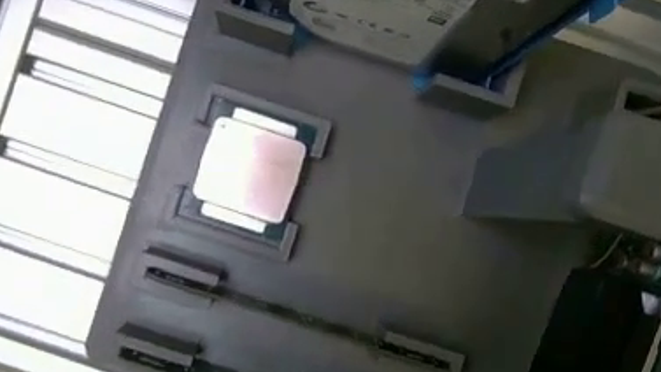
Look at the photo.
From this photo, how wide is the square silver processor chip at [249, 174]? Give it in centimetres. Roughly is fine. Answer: 4
